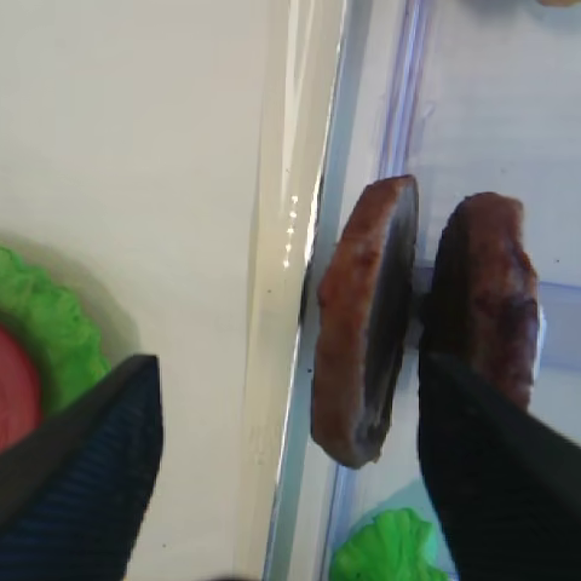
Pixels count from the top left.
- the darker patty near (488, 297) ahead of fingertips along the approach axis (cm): 2.5
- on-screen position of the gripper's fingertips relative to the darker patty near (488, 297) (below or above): below
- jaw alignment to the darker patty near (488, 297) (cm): 4.8 right, 1.1 up
